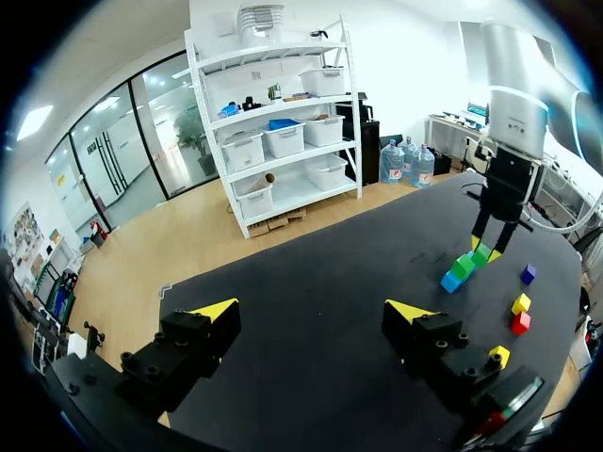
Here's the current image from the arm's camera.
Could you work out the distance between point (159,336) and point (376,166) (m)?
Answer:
Roughly 2.154 meters
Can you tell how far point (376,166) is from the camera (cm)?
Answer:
Roughly 194.0 centimeters
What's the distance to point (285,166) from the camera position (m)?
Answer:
Roughly 1.920 meters
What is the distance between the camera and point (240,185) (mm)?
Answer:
Roughly 1476 millimeters
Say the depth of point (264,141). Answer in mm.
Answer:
Roughly 1356 millimeters
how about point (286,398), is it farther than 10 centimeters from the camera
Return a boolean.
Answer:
True
